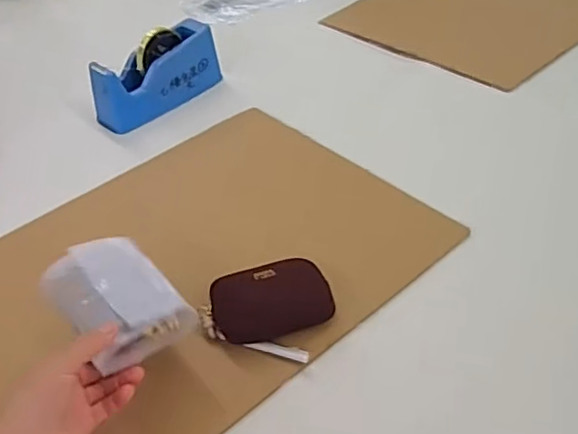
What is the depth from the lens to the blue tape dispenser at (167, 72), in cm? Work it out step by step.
Edges: (93, 104), (215, 48)
Real size across the view ≈ 20.1 cm
Size in pixels = √((215 − 93)² + (104 − 48)²) = 134 px
Focal length ≈ 600 px
Depth = focal length × real size / size in pixels = 600 × 20.1 / 134 = 90.0 cm
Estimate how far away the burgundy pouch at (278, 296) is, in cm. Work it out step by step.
Edges: (205, 323), (331, 290)
Real size across the view ≈ 13.0 cm
Size in pixels = √((331 − 205)² + (323 − 290)²) = 130 px
Depth = focal length × real size / size in pixels = 600 × 13.0 / 130 = 60.0 cm
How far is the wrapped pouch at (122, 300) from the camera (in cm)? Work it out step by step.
Edges: (78, 243), (155, 353)
Real size across the view ≈ 12.0 cm
Size in pixels = √((155 − 78)² + (353 − 243)²) = 134 px
Depth = focal length × real size / size in pixels = 600 × 12.0 / 134 = 53.7 cm
